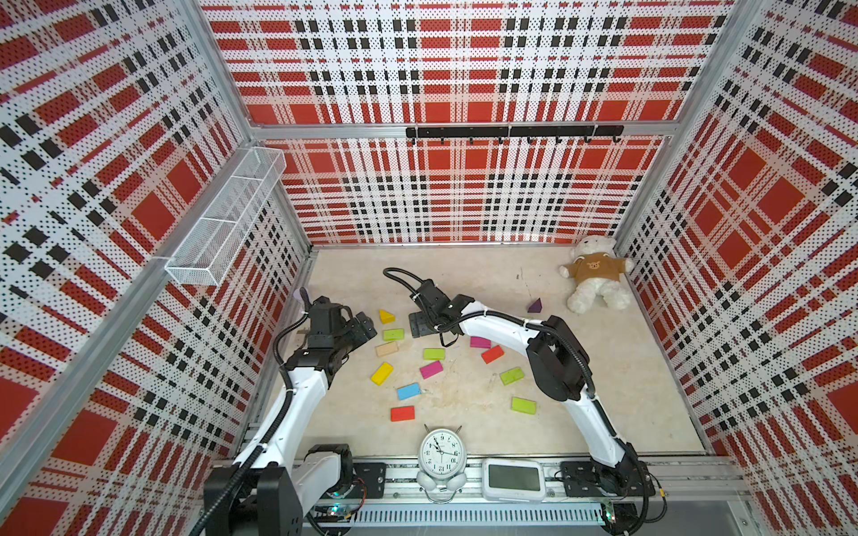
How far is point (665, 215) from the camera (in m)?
0.997
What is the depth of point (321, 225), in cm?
121.1
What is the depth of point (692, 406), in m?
0.900
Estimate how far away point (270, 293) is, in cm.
104.6
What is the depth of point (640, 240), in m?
1.141
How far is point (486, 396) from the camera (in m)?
0.886
